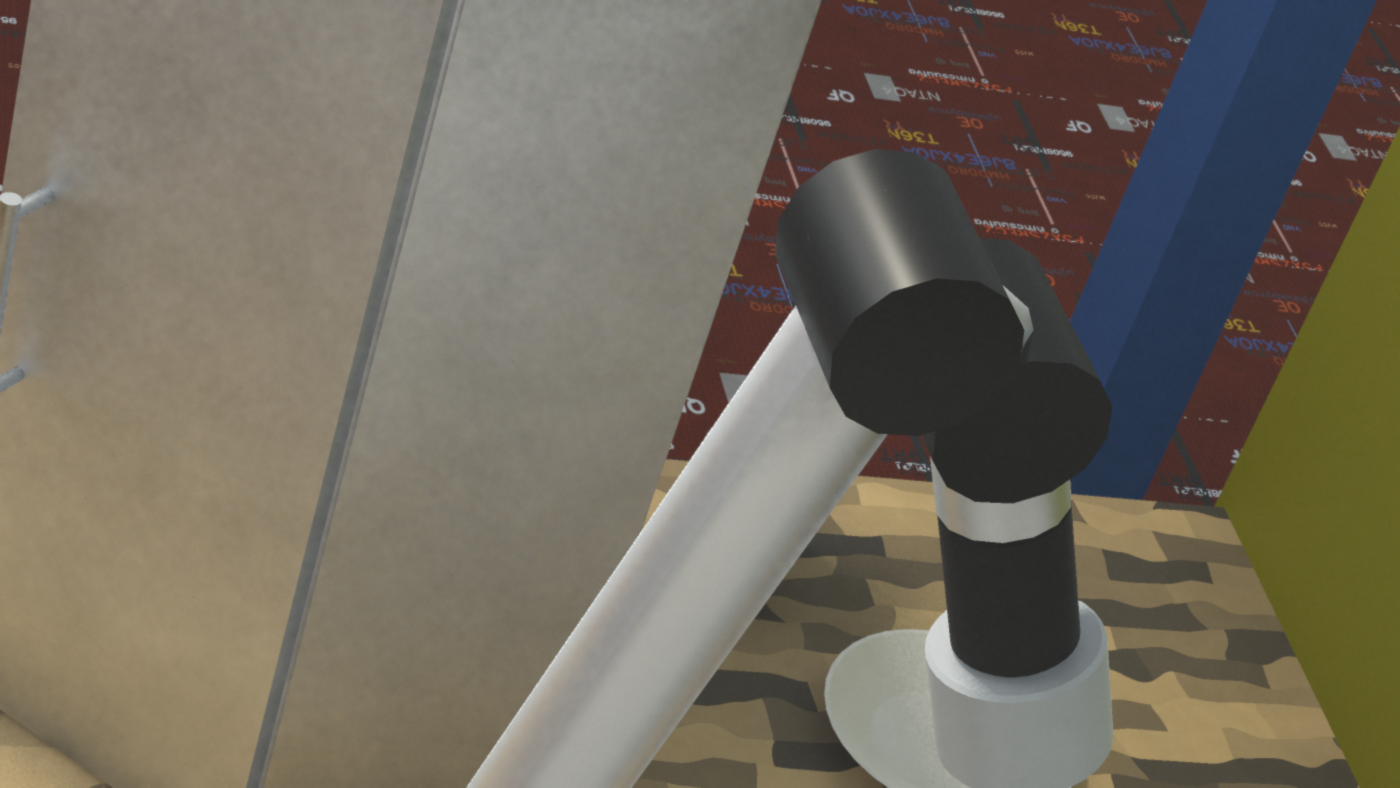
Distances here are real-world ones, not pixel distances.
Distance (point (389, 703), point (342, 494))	16 cm
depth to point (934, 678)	133 cm
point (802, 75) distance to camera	417 cm
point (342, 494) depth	149 cm
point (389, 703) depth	160 cm
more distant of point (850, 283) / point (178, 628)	Point (178, 628)
